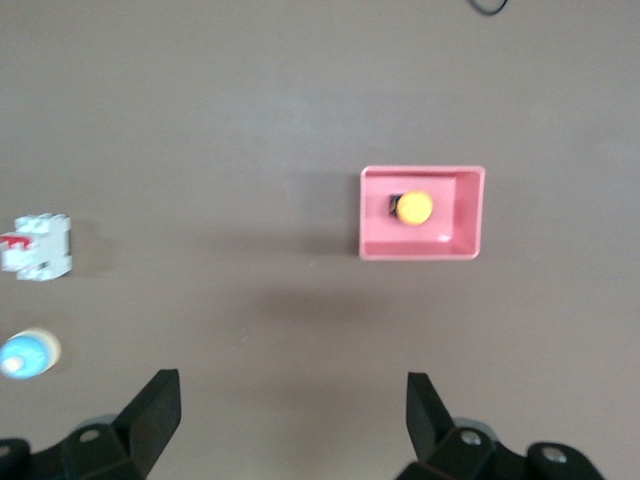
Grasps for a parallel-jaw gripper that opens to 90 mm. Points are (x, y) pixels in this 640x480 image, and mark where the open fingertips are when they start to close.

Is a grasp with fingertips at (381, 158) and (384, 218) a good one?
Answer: No

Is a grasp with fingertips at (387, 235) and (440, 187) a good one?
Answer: Yes

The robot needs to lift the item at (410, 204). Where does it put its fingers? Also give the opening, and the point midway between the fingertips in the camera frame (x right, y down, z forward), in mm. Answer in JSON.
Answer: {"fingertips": [[401, 228], [416, 182]], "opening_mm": 59, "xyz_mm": [104, -44, 469]}

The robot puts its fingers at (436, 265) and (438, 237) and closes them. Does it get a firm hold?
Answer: Yes

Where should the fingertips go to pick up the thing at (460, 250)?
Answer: [[426, 263], [432, 238]]

